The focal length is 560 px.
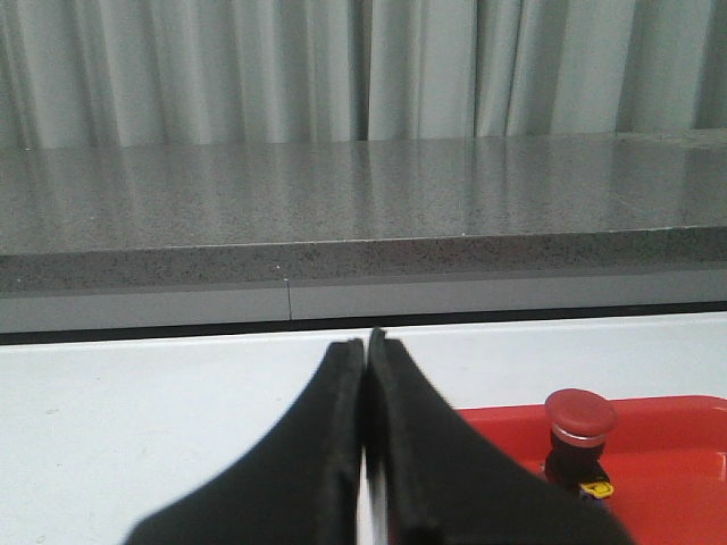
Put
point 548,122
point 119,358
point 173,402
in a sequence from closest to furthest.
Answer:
point 173,402 < point 119,358 < point 548,122

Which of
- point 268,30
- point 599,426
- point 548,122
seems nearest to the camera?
point 599,426

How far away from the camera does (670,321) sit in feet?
1.88

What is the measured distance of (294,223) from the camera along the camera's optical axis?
1.989 ft

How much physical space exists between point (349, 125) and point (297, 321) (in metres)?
0.62

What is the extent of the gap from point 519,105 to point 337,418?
3.713ft

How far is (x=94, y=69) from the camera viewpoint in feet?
3.55

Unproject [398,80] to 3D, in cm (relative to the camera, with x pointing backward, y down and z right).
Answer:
(-110.1, -33.0, 6.6)

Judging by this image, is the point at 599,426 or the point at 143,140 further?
the point at 143,140

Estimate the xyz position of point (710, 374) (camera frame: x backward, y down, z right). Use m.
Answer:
(-0.482, 0.109, 0.297)

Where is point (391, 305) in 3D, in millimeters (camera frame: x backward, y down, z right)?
(-582, 61, 28)

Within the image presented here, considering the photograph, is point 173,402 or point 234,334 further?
point 234,334

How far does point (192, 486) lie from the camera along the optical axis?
0.38 m

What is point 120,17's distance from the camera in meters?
1.03

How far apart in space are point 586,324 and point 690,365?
0.10 metres

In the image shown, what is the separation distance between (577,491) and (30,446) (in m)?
0.38

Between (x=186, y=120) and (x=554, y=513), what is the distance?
3.767ft

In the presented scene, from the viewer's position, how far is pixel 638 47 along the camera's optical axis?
1157 mm

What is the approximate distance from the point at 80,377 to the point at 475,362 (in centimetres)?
35.8

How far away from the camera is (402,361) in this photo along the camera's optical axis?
0.11m

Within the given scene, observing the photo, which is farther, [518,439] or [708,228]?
[708,228]

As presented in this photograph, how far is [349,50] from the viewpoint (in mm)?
1066

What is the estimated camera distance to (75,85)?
3.537 feet
